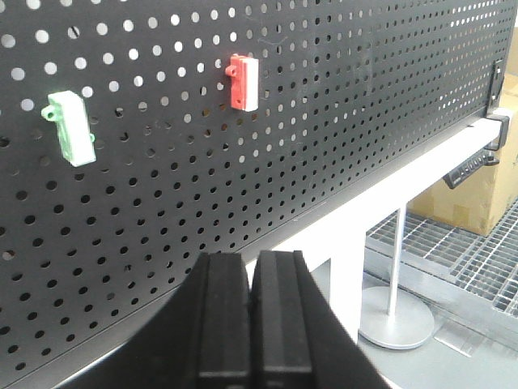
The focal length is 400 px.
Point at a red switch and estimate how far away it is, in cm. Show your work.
Position in the image: (244, 81)
Opposite edges: (242, 55), (242, 109)
Apparent size = 109 - 55 = 54 px
True size ~ 3.8 cm
Distance = focal length * true size / apparent size = 400 * 3.8 / 54 = 28.1 cm
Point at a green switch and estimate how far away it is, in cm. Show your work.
Position in the image: (71, 126)
Opposite edges: (57, 92), (80, 166)
Apparent size = sqrt((80 - 57)**2 + (166 - 92)**2) = 77 px
True size ~ 4.1 cm
Distance = focal length * true size / apparent size = 400 * 4.1 / 77 = 21.3 cm
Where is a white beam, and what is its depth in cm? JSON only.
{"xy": [421, 173], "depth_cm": 53.4}
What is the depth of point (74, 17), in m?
0.214
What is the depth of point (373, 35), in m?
0.402
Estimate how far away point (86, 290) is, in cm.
27.0
